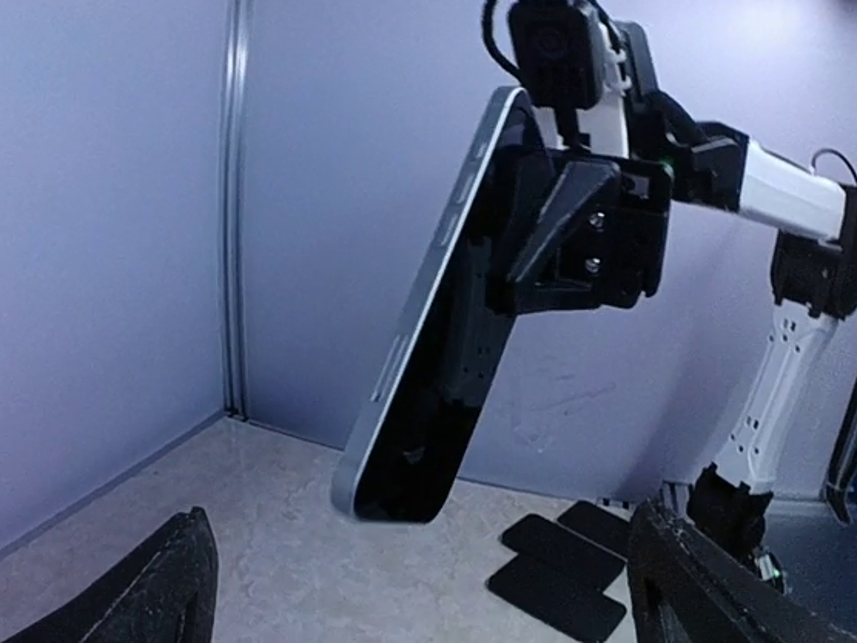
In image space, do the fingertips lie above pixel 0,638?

yes

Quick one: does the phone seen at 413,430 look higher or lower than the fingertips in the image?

higher

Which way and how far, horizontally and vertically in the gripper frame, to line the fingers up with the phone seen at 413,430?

left by 0.1 cm; down by 2.6 cm

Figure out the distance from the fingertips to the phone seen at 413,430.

about 6.6 cm

